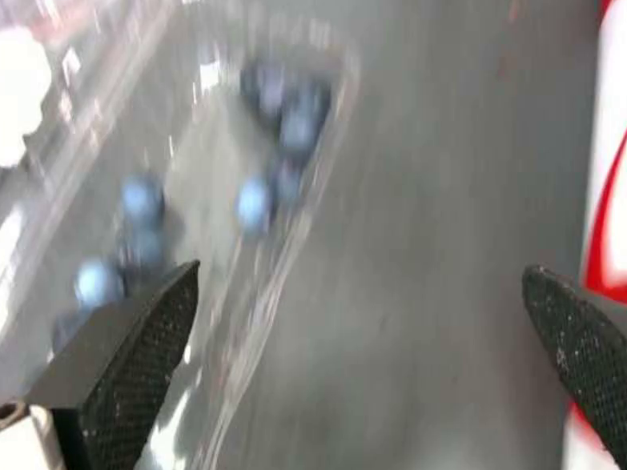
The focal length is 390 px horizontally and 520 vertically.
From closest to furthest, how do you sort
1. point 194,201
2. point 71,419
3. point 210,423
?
point 71,419 < point 210,423 < point 194,201

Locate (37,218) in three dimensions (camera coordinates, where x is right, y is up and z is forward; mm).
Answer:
(-136, 6, 195)

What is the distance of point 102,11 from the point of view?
243 mm

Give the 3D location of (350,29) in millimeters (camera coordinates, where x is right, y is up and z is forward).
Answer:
(23, 94, 242)

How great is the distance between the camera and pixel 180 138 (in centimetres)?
21.4

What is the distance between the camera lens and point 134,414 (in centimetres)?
8.5

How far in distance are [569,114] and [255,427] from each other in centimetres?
21.5

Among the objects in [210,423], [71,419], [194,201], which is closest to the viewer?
[71,419]

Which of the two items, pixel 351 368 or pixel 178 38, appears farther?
pixel 178 38

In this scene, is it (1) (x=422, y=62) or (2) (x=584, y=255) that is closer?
(2) (x=584, y=255)

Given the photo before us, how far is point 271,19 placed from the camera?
244 millimetres

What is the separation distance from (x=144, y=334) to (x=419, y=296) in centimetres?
12.9

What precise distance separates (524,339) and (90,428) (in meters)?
0.17

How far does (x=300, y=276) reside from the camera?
187 millimetres

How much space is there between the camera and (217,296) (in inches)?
7.24

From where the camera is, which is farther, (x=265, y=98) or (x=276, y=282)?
(x=265, y=98)

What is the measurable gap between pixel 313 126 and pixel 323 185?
0.095 ft

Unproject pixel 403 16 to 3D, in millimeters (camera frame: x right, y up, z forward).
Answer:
(56, 102, 246)

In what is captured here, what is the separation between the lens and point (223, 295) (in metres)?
0.18

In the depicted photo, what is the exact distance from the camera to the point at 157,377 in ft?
0.31

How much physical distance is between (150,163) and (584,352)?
0.20m

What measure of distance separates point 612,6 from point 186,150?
23.7 centimetres

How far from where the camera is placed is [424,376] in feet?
0.56
